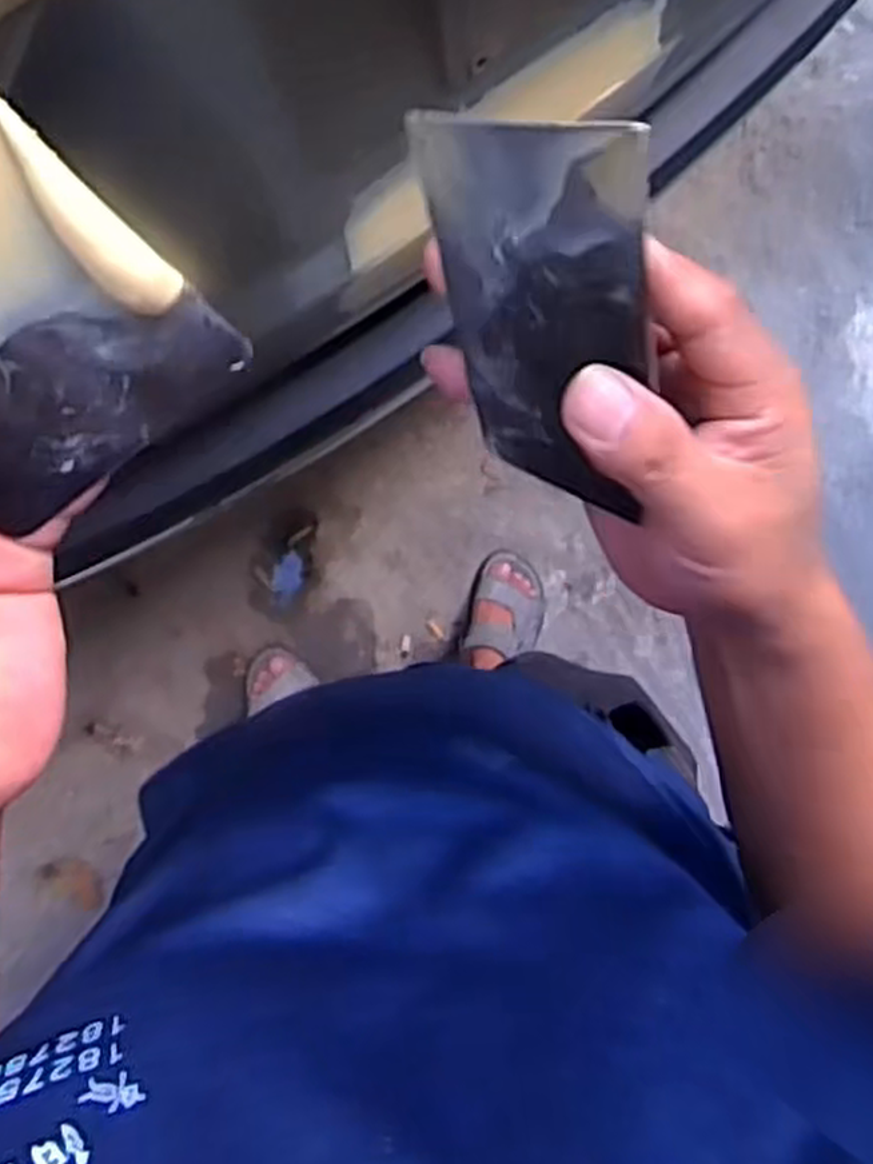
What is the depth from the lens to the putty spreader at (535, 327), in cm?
27.8
